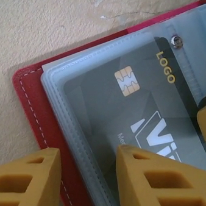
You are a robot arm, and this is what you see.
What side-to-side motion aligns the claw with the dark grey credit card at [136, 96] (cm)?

2.1 centimeters to the right

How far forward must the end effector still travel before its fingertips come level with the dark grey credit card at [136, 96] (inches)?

0.7 inches

